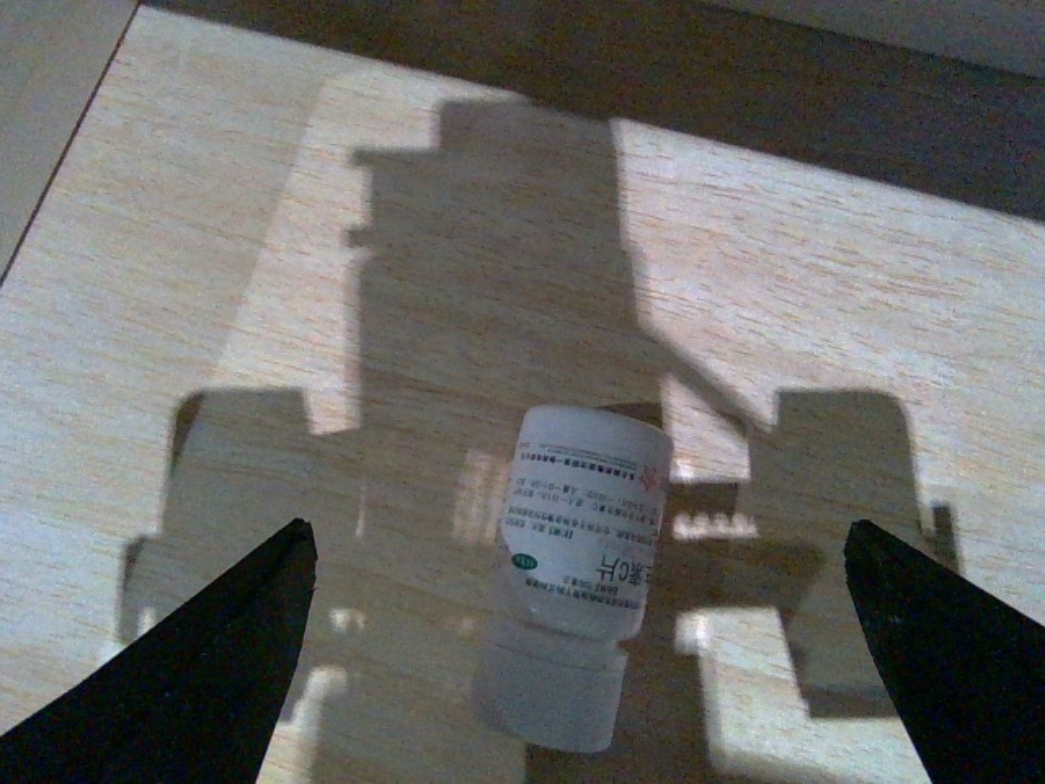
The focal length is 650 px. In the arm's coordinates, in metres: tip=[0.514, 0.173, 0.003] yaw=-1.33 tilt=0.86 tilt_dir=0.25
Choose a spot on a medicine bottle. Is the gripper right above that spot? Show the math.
Medicine bottle: at (580, 557)
Going straight down, the gripper lands at: (569, 552)
Error right in the picture ~ 0.002 m
Error up in the picture ~ 0.000 m
Picture right, in the arm's axes = (cos(yaw), sin(yaw)) = (cos(-1.33), sin(-1.33)) = (0.238, -0.971)
Picture up, in the arm's axes = (-sin(yaw), cos(yaw)) = (0.971, 0.238)
Move = error right * picture right + error up * picture up = 0.002 * (0.238, -0.971) + 0.000 * (0.971, 0.238) = (0.000, -0.002) m
Target = tip + move = (0.514, 0.173) + (0.000, -0.002) = (0.514, 0.171) m
Length of the move = sqrt(0.000**2 + (-0.002)**2) = 0.002 m
Lined up (within 0.02 m)? 0.002 < 0.02, so yes
